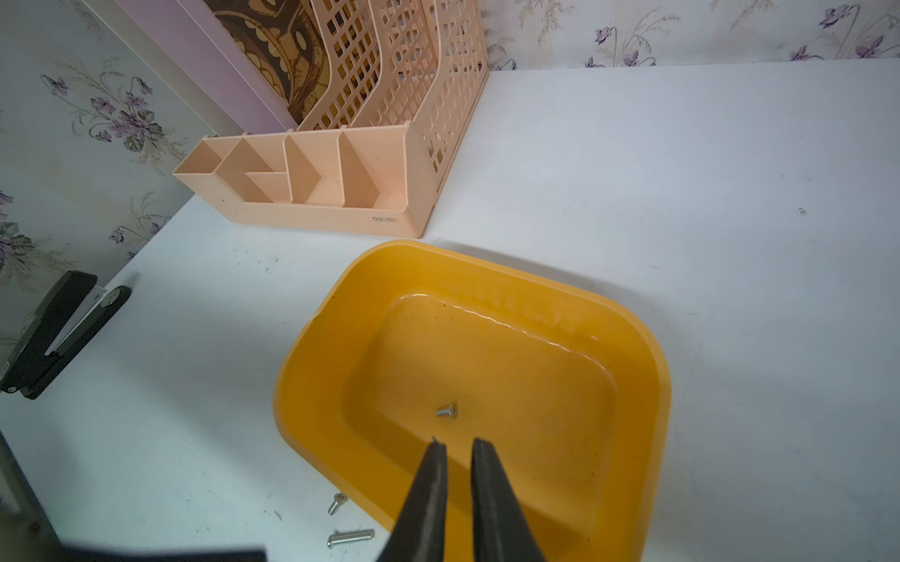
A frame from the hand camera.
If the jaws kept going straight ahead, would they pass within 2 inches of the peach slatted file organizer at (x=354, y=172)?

no

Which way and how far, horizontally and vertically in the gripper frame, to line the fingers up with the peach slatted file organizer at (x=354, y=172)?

114 millimetres to the left; 29 millimetres up

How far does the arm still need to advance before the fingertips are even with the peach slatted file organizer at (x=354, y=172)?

about 313 millimetres

